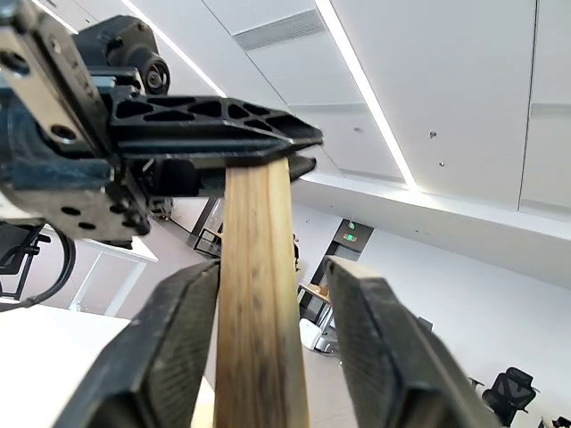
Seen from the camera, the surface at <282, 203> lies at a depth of 10.8 centimetres.
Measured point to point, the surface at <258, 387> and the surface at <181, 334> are 3.1 centimetres apart.
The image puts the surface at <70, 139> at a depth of 10.0 centimetres.
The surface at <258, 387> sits 8.3 centimetres from the camera.
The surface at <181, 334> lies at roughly 6.9 centimetres from the camera.
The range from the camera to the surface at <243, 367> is 8.4 centimetres.
